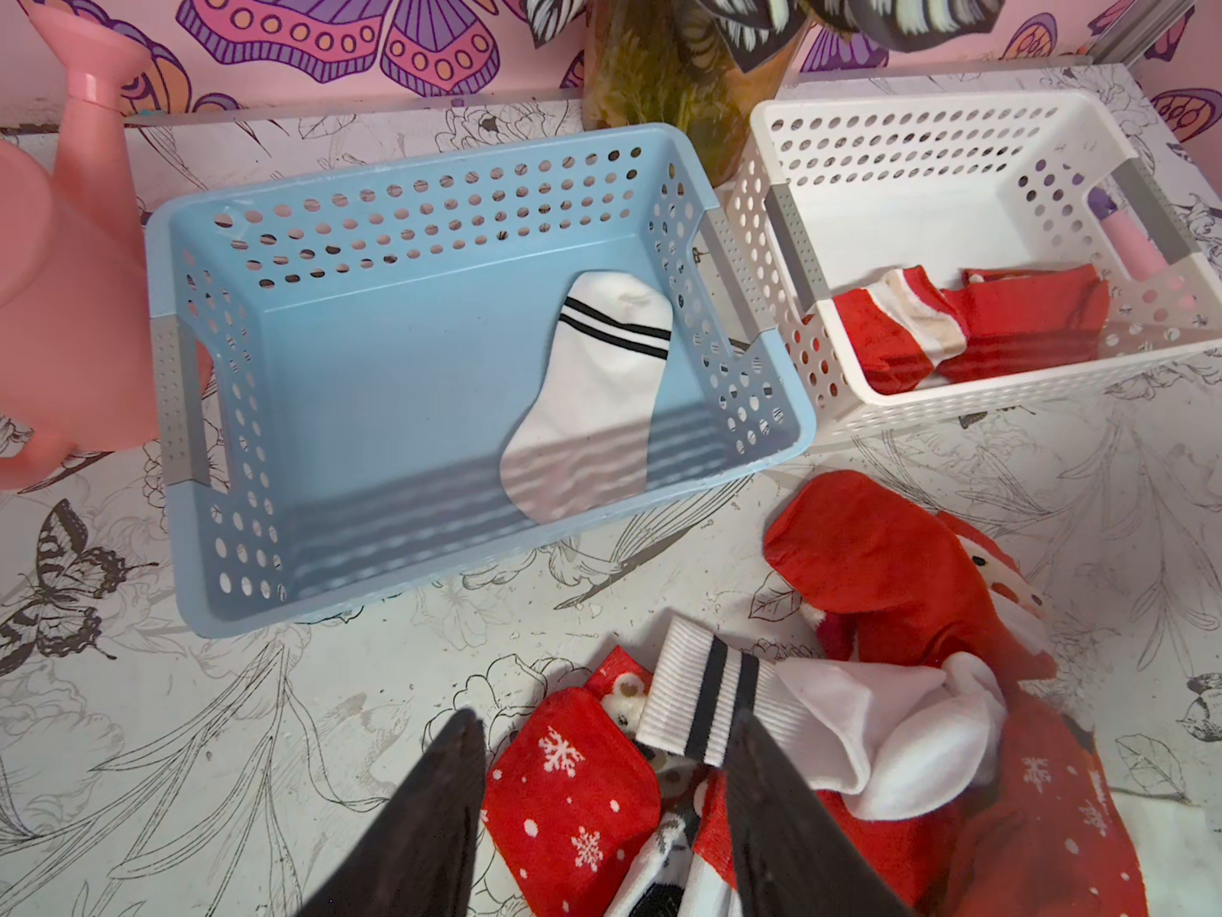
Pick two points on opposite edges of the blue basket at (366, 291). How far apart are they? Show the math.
True size ~ 29.1 cm
Edges: (161, 425), (751, 310)
Size in the image = sqrt((751 - 161)**2 + (425 - 310)**2) = 601 px
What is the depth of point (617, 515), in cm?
24.4
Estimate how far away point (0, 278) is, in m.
0.201
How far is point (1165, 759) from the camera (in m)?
0.321
